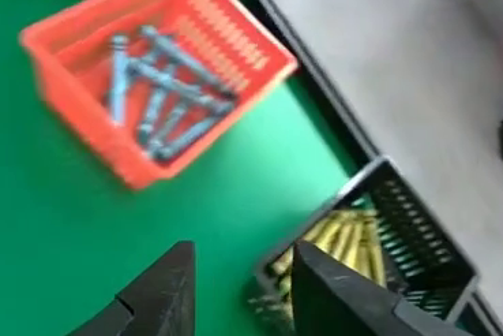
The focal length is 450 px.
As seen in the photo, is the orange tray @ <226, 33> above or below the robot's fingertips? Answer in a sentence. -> In the photo, the orange tray @ <226, 33> is above the robot's fingertips.
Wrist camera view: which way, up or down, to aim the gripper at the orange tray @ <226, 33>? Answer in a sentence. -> Aiming the end effector at the orange tray @ <226, 33> requires, in the camera image, a move up.
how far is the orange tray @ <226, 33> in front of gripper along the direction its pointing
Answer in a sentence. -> Ignoring sideways offset, the orange tray @ <226, 33> is ahead of the fingertips along the approach axis by 25.9 centimeters.
